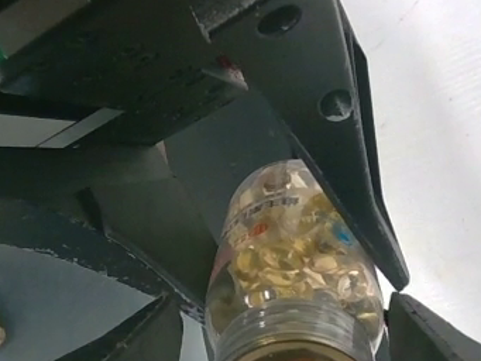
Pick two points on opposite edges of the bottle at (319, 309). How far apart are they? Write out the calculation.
True size ≈ 5.1 cm
Opposite edges: (206, 309), (382, 309)
Size in pixels = 382 - 206 = 176 px
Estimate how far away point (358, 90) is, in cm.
13.5
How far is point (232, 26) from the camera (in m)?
0.087
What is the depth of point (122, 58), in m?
0.110
